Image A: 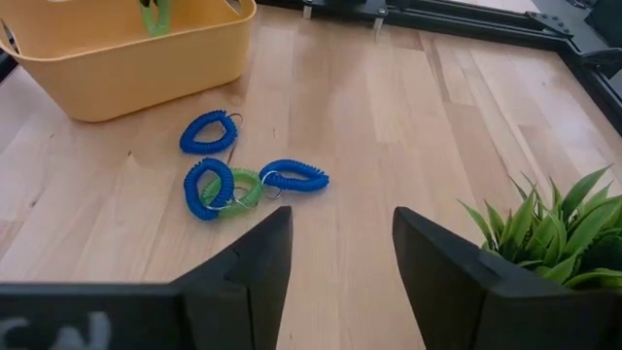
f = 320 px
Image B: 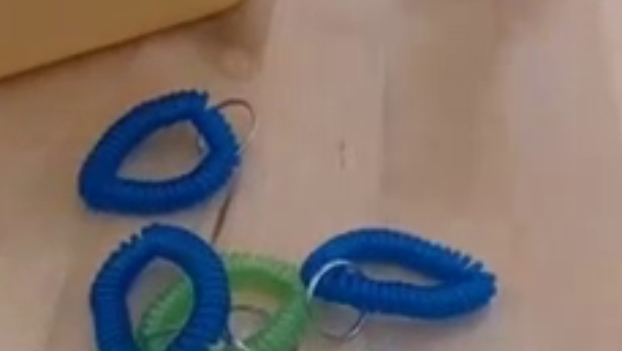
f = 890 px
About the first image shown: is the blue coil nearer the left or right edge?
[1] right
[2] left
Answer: [2]
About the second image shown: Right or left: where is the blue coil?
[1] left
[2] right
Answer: [1]
